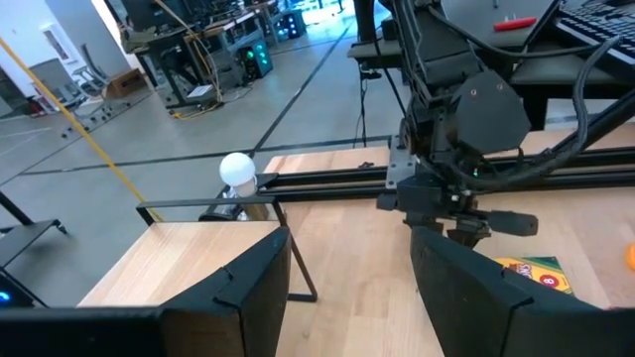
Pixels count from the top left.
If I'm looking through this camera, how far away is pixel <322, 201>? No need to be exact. 63 cm.
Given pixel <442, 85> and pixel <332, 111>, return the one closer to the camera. Pixel <442, 85>.
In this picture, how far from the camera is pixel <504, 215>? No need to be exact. 32 cm.
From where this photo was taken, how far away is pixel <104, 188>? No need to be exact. 306 cm.
